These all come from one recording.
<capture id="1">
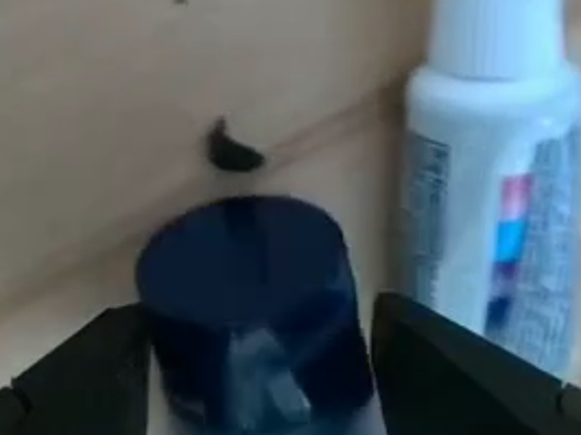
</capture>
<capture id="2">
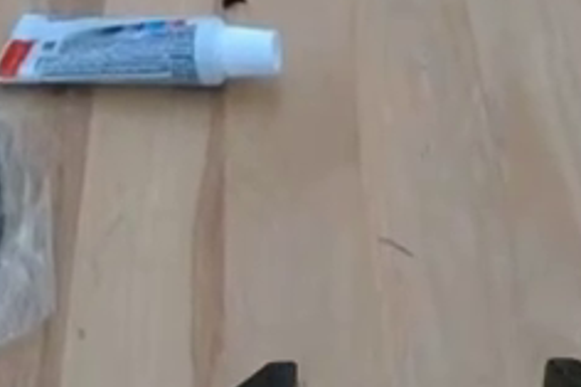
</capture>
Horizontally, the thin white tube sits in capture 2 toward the left.
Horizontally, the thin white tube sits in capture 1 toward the right.
